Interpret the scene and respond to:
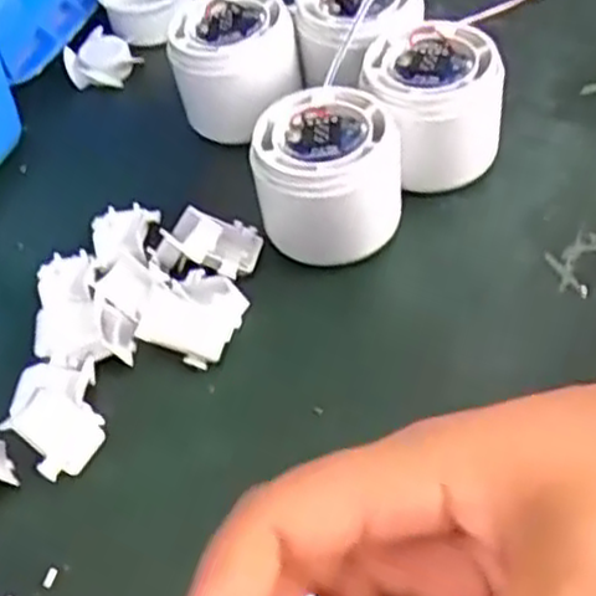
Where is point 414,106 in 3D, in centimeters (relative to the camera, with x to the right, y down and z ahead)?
(4.6, -7.6, 35.8)

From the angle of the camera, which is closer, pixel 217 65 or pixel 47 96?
pixel 217 65

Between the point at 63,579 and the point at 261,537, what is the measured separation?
0.127 m

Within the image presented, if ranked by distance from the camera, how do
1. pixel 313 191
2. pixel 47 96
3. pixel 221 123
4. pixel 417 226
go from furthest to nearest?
pixel 47 96 → pixel 221 123 → pixel 417 226 → pixel 313 191

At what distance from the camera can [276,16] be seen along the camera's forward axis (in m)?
0.403

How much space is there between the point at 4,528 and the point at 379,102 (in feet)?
0.706

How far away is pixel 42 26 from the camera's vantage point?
1.582 ft

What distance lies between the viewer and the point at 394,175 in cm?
35.7

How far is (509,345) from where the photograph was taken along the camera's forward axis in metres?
0.358

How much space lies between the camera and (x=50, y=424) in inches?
12.58

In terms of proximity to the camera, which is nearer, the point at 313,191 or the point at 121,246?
the point at 313,191

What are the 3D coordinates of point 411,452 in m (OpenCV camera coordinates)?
(0.026, 0.036, 0.207)

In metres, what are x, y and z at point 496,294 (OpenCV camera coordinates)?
(0.079, -0.001, 0.361)

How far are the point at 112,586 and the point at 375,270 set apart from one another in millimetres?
164

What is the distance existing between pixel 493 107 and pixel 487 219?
46 millimetres

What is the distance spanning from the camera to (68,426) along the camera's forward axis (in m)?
0.322

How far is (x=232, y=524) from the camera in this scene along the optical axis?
0.199 metres

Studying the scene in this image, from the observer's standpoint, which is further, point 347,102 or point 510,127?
point 510,127

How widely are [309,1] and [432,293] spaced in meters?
0.148

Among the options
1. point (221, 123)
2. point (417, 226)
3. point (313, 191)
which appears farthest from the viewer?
point (221, 123)

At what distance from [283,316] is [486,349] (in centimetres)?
8.3

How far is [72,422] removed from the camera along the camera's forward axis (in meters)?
0.323

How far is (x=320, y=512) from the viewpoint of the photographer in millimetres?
199
